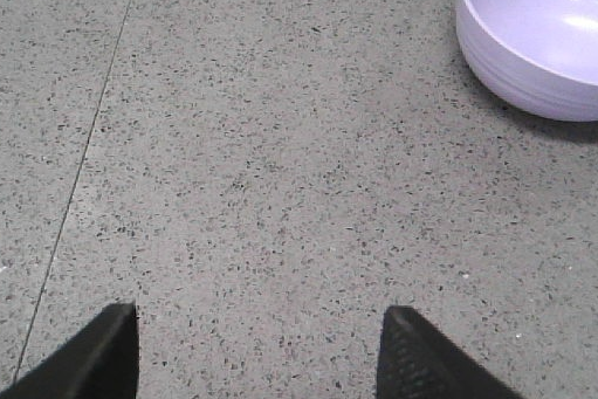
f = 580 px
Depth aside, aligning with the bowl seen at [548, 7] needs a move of 18.4 centimetres right and 5.4 centimetres up.
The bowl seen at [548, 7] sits 37.0 centimetres from the camera.
